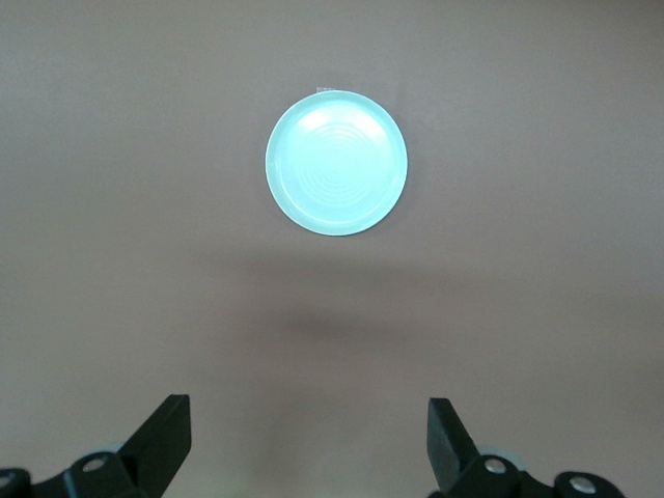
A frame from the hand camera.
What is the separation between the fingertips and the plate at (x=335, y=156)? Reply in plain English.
From the fingertips, the distance to the plate at (x=335, y=156) comes to 0.415 metres.

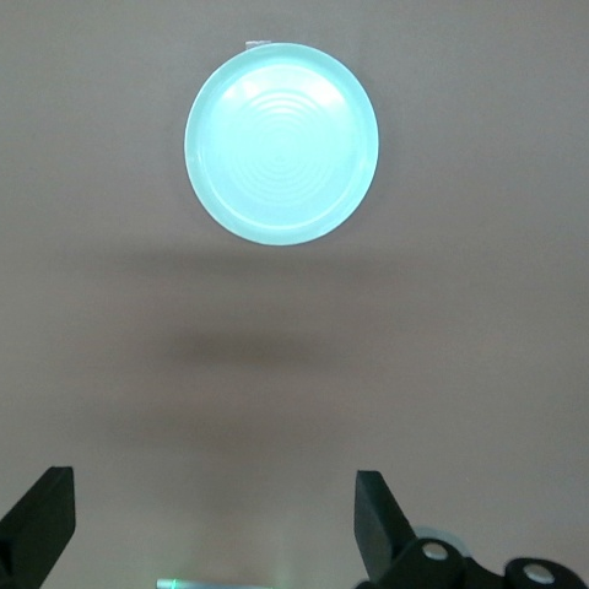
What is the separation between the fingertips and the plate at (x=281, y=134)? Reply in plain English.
From the fingertips, the distance to the plate at (x=281, y=134) comes to 0.372 metres.

